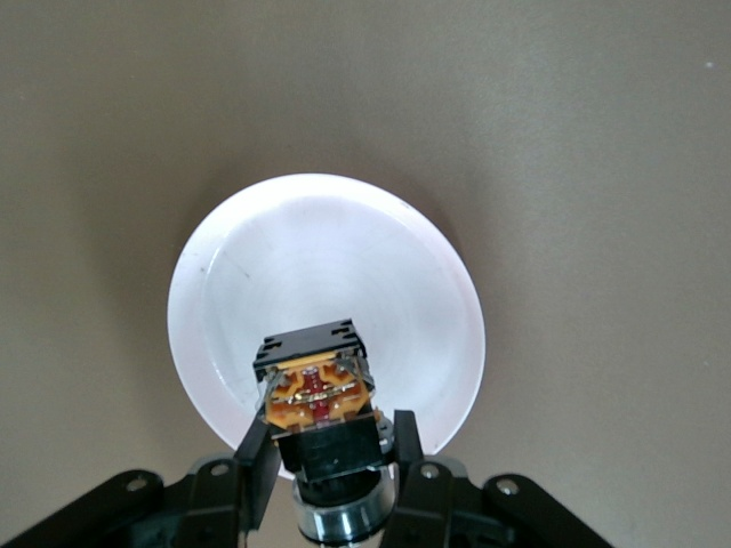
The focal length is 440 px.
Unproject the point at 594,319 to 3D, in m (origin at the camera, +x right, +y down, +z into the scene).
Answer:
(0.122, 0.023, 0.237)

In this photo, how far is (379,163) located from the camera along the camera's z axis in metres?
0.240

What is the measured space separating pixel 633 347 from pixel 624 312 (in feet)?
0.068

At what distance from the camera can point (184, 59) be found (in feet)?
0.812

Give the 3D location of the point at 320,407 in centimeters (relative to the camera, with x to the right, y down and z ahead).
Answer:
(-1.4, 4.0, 13.3)

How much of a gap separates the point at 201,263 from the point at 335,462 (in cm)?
16.7

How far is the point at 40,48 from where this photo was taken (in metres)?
0.262

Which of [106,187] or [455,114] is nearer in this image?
[455,114]

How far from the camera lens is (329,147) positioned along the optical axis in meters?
0.243

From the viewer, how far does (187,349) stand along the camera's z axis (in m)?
0.270

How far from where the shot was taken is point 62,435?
0.324 meters

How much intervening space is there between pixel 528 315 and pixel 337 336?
0.437 feet

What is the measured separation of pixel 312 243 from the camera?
25.1 cm

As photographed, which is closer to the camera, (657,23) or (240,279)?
(657,23)

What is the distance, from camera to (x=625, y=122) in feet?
0.703

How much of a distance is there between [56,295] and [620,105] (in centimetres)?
35.9

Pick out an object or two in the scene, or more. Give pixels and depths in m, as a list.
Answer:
- orange switch (318, 394): 0.135 m
- pale pink plate (331, 246): 0.249 m

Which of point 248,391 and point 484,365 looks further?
point 248,391
